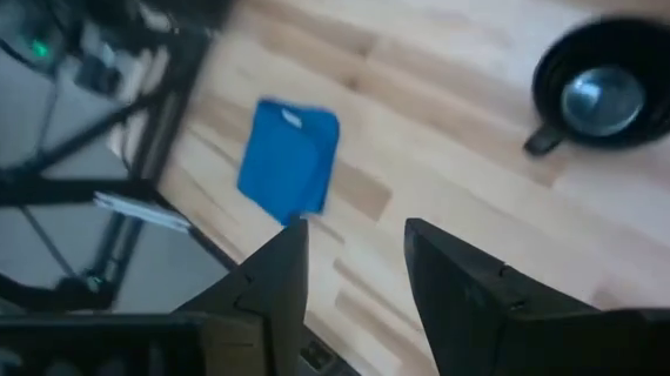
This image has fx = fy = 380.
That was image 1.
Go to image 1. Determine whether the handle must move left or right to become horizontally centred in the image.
left
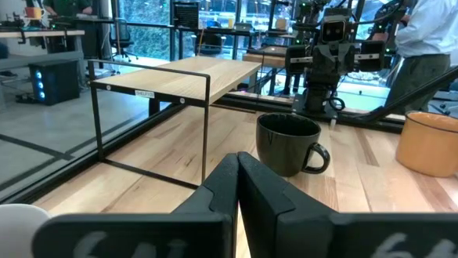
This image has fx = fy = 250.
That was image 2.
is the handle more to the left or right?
right
